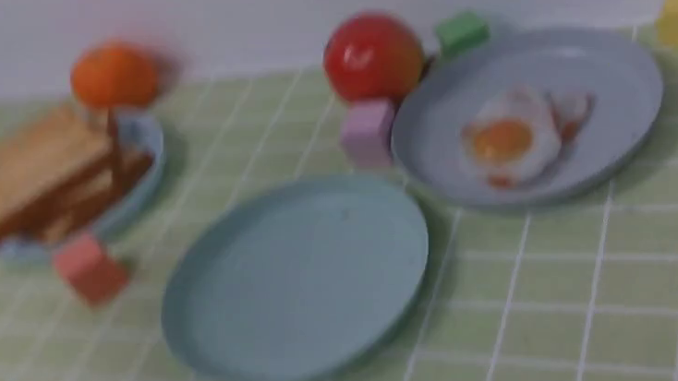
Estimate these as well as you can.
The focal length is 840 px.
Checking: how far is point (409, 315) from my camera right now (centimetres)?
50.9cm

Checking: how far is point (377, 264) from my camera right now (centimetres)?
54.3cm

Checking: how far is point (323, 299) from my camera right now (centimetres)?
53.8cm

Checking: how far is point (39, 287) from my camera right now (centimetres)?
66.4cm

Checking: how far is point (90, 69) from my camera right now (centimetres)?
79.3cm

